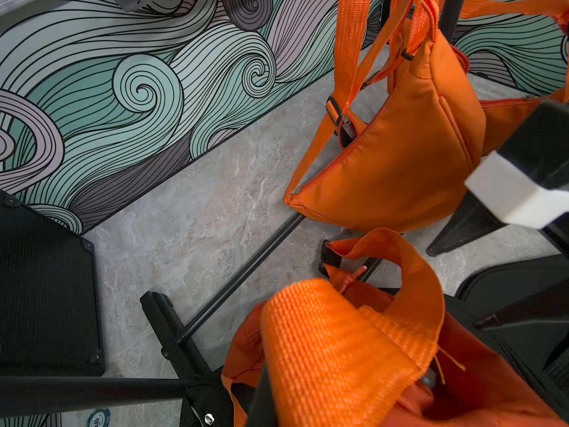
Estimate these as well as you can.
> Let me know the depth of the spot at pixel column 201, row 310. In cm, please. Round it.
approx. 45 cm
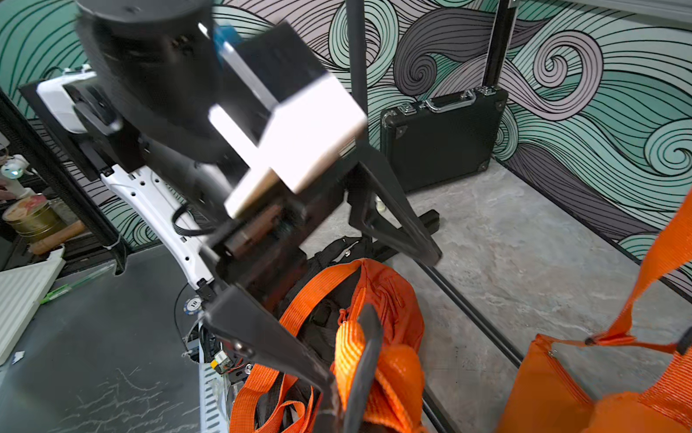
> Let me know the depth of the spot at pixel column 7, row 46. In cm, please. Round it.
approx. 45 cm
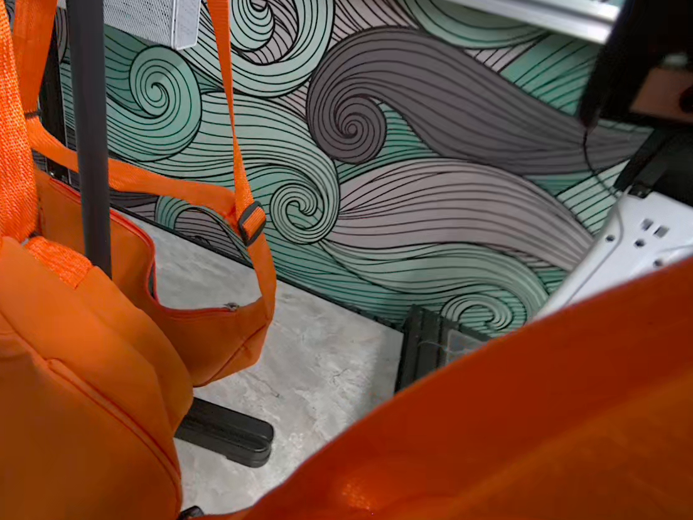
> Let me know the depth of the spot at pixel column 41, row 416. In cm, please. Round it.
approx. 18 cm
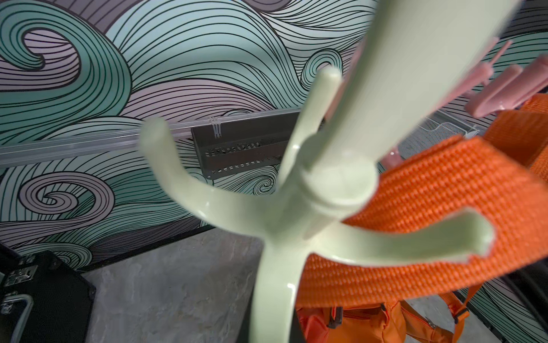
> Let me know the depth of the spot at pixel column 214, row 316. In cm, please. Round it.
approx. 53 cm
